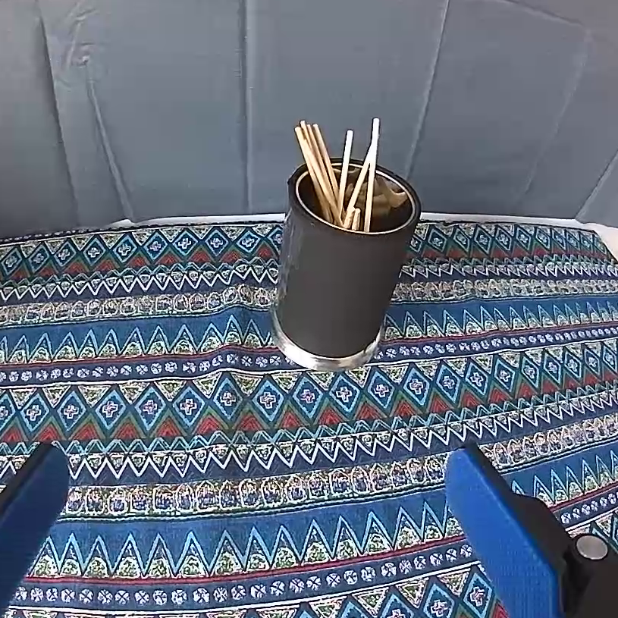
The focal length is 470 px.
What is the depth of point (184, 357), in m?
0.452
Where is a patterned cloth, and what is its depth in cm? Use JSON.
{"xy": [258, 605], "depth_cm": 30.7}
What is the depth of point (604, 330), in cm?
50.1
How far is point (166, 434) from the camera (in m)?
0.397
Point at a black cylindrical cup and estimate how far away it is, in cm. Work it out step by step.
Location: (338, 277)
Edge pixels: (280, 260), (399, 274)
Size in pixels = √((399 − 280)² + (274 − 260)²) = 120 px
Real size ≈ 10.2 cm
Distance from the camera = focal length × real size ÷ size in pixels = 470 × 10.2 ÷ 120 = 40.0 cm
